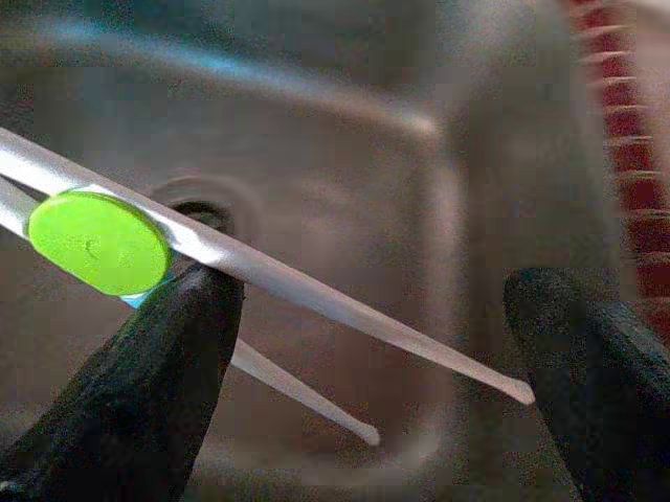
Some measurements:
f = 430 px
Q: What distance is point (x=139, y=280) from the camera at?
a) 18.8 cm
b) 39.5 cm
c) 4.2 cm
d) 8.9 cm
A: d) 8.9 cm
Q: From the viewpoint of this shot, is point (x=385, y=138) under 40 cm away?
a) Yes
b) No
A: a) Yes
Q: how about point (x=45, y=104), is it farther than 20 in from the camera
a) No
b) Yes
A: a) No
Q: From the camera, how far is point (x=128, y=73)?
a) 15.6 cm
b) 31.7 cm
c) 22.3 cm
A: b) 31.7 cm
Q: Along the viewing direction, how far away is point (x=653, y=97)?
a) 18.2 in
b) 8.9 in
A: b) 8.9 in
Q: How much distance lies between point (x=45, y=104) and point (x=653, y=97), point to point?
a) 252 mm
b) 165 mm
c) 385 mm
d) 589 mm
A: c) 385 mm
